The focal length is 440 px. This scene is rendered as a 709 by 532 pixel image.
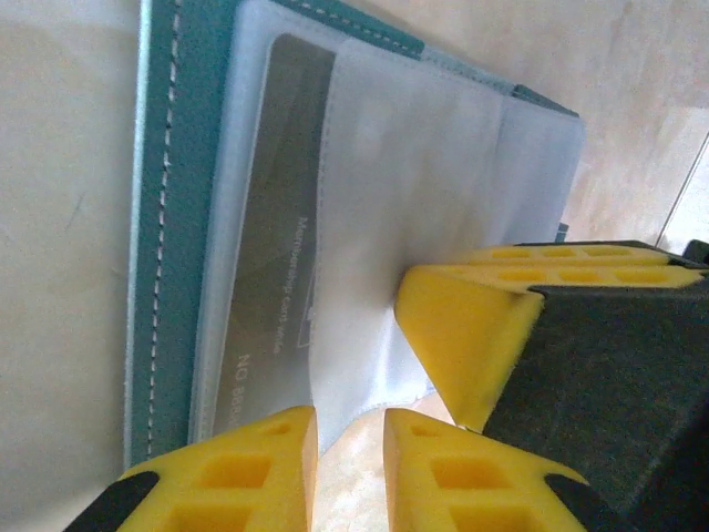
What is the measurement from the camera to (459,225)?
124mm

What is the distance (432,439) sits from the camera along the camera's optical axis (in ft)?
0.244

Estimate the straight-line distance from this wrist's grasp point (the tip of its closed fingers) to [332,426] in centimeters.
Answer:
3.7

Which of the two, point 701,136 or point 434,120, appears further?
point 701,136

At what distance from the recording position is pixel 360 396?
0.431 ft

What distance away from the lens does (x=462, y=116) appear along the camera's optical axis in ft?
0.349

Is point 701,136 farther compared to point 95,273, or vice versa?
point 701,136

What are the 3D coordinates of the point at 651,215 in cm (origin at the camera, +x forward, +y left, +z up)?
(36.4, -25.8, 4.6)

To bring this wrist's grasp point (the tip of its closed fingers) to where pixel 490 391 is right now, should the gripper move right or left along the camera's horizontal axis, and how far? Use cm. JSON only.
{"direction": "right", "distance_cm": 2.9}

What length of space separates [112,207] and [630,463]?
10.4 cm

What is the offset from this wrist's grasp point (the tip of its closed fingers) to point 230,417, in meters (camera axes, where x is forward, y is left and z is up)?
(0.001, 0.026, 0.002)

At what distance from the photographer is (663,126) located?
0.924 feet

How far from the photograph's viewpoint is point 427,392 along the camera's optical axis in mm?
167

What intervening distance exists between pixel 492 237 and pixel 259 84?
0.096 meters

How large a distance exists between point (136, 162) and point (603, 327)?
85mm

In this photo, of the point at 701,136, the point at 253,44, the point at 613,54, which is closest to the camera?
the point at 253,44

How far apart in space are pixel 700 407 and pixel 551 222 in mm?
95

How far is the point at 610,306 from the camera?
79mm

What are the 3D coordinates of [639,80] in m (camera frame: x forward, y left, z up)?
(0.217, -0.147, 0.095)

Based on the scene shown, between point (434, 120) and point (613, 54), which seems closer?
point (434, 120)

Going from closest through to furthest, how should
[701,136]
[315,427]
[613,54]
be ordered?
1. [315,427]
2. [613,54]
3. [701,136]

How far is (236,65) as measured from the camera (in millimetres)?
64

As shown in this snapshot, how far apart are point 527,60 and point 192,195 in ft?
0.387

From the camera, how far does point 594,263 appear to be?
0.350ft

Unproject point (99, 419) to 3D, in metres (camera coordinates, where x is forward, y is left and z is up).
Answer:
(0.078, 0.045, -0.027)

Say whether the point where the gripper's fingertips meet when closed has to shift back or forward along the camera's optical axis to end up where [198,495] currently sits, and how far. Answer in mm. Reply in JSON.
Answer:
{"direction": "back", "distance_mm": 35}

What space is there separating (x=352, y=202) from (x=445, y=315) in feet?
0.111
